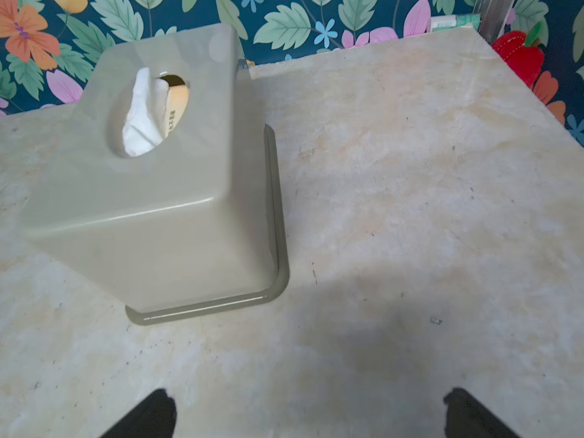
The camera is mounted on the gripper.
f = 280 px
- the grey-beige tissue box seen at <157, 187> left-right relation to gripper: left
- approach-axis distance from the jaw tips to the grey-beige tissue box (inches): 3
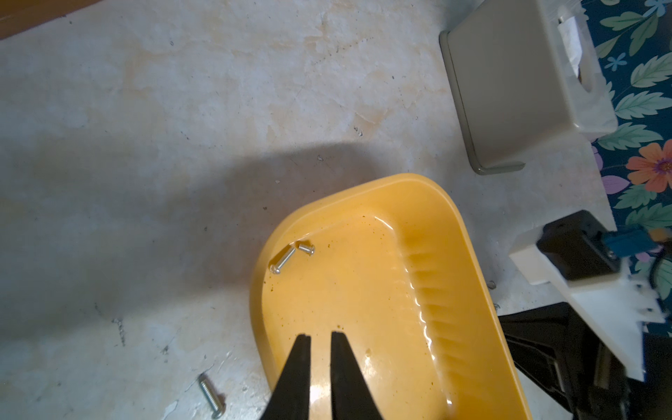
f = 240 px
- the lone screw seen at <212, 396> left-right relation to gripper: left
